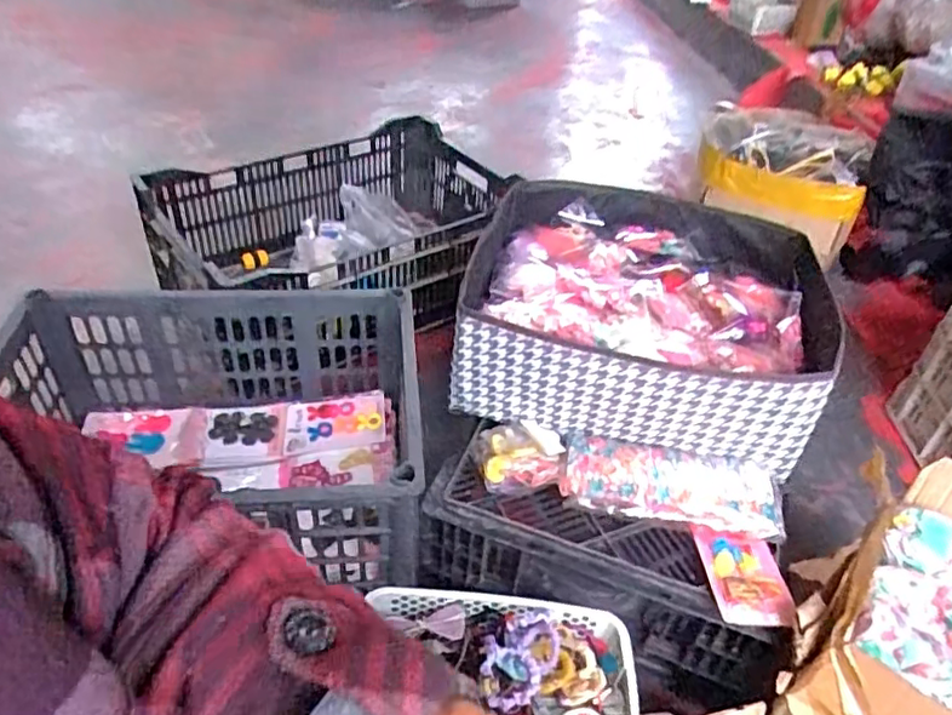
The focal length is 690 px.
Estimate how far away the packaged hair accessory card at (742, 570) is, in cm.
69.6
